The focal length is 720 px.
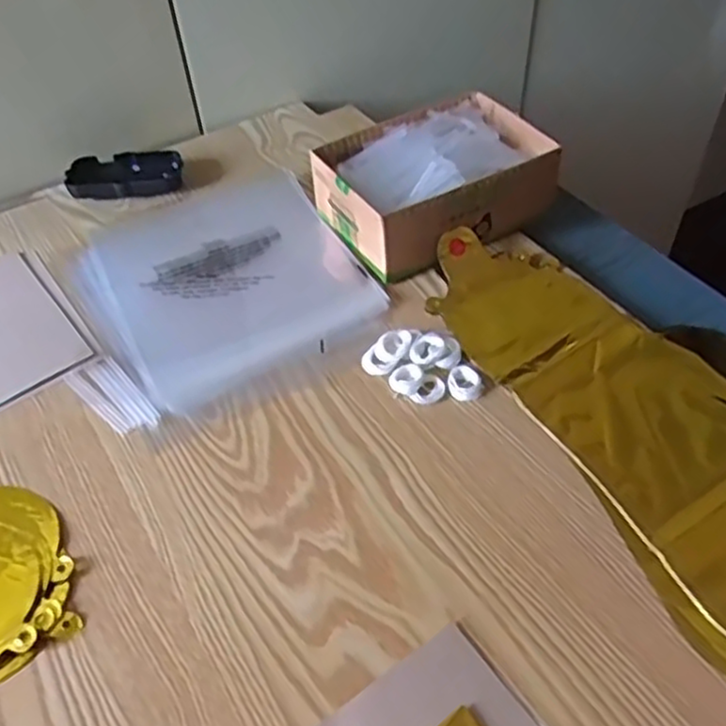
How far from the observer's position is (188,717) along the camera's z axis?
1.293 feet

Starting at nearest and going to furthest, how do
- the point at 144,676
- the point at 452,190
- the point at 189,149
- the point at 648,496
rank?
the point at 144,676, the point at 648,496, the point at 452,190, the point at 189,149

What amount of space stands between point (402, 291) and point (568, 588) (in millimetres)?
281

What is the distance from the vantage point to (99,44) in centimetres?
76.9

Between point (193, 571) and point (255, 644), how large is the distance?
6.4 cm

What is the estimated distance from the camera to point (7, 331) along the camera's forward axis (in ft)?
1.990

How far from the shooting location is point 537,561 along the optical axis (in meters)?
0.445

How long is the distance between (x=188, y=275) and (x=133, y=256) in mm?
62

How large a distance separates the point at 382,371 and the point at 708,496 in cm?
23.8

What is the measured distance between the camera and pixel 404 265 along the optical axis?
0.611m

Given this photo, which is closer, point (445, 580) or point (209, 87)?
point (445, 580)

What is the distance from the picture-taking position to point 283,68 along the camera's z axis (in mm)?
1124

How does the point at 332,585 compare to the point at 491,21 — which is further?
the point at 491,21

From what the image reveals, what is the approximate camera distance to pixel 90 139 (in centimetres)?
78.7

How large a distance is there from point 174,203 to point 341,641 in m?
0.475

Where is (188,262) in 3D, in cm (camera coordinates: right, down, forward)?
(-15.5, -8.9, 64.0)

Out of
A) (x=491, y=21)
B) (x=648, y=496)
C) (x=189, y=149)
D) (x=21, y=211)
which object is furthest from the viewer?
(x=491, y=21)

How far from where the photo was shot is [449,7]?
1.018 metres

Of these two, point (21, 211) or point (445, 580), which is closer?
point (445, 580)

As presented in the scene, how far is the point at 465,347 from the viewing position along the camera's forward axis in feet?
1.869

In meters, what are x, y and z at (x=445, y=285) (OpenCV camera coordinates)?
(0.070, -0.066, 0.611)

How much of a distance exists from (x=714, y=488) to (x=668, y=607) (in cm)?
9.3

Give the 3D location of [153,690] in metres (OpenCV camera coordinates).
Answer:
(-0.117, 0.184, 0.404)
